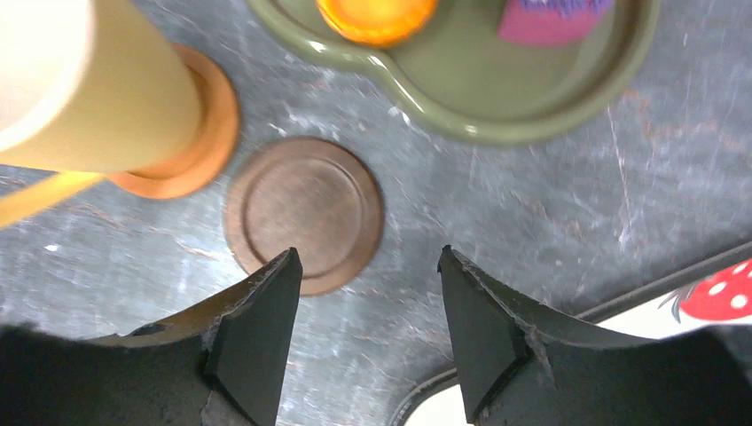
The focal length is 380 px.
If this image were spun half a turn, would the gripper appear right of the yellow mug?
no

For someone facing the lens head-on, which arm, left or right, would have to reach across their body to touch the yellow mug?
left

